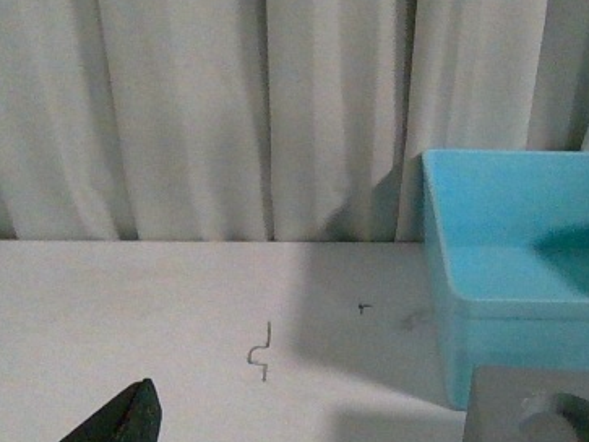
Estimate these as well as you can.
<question>Compute the depth of the spot at pixel x=210, y=4 in camera coordinates. Tell me briefly.</question>
<answer>The depth is 53 centimeters.</answer>
<question>For this image, is the spot at pixel x=25, y=41 less than 30 centimeters away from the camera? Write 1 for yes and 0 for no.</question>
<answer>0</answer>
<question>What's the camera's distance to the spot at pixel x=190, y=249? Tell me briefly.</question>
<answer>Estimated at 65 centimeters.</answer>
<question>Tell me which of the spot at pixel x=70, y=366 and the spot at pixel x=528, y=277 sits nearer to the lens. Tell me briefly.</question>
<answer>The spot at pixel x=70, y=366.</answer>
